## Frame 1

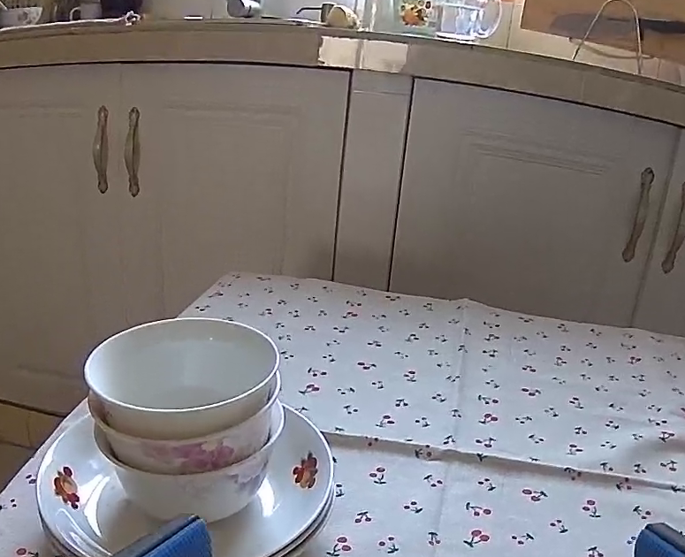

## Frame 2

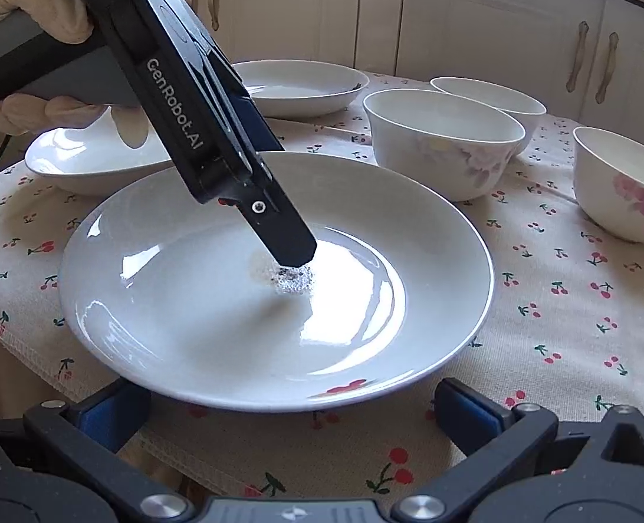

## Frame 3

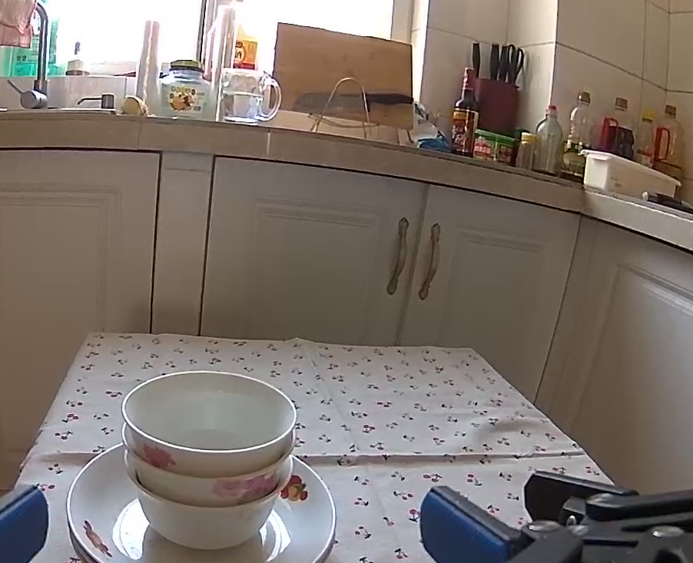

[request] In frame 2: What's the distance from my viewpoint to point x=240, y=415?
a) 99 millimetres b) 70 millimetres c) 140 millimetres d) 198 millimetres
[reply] c
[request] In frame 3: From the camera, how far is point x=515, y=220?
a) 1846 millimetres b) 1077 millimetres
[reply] b
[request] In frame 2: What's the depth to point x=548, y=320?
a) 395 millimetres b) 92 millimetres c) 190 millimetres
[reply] c
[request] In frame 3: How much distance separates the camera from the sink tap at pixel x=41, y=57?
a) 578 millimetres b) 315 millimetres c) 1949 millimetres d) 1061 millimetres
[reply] d
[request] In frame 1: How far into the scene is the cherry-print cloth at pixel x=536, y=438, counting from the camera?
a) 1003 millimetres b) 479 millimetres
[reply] b
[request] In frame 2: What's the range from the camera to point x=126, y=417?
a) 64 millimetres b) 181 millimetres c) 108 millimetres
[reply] c
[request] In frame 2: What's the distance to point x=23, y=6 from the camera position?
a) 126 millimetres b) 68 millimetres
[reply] a
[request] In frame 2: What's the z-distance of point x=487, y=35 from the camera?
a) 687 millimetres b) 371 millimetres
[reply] a
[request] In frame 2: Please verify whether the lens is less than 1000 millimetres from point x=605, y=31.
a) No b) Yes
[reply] b
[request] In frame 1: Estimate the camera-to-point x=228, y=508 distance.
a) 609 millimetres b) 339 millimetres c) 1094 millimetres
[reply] b
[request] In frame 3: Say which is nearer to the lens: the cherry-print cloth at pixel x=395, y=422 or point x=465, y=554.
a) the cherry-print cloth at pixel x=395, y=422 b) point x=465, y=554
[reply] b
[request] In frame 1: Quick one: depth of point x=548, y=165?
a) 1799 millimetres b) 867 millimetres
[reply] b
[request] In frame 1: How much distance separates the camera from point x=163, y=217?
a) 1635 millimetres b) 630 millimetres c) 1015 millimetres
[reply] c
